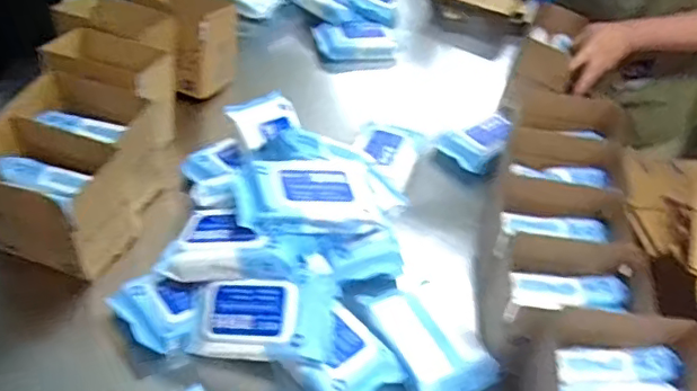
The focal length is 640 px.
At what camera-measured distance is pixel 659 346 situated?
710mm

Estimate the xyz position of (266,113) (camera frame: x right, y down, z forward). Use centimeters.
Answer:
(-13.1, -13.2, 102.2)

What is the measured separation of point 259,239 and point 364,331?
6.83 inches

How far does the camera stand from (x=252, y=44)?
5.755 feet

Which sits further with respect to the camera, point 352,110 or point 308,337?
point 352,110

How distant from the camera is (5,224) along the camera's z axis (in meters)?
0.827

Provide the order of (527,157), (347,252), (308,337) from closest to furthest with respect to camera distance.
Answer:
(308,337)
(347,252)
(527,157)

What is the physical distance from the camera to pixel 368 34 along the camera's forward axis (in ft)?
4.736

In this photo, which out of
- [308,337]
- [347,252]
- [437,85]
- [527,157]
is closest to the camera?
[308,337]

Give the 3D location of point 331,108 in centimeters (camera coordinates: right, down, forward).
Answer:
(-5.1, -25.3, 185.8)

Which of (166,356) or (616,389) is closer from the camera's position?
(616,389)

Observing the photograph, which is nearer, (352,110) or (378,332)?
(378,332)

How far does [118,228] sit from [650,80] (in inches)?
42.60

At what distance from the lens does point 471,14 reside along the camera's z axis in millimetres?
1673

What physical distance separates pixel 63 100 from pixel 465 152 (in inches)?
25.85

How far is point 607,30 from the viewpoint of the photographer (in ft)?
3.943

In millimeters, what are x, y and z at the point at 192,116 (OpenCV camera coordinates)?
(-300, -152, 1232)

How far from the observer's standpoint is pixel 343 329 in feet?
2.574

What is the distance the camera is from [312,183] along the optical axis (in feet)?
2.642

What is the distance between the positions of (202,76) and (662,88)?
940 mm

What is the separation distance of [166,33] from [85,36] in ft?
0.509

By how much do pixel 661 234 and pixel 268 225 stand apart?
2.287 ft

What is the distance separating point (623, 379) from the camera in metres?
0.685
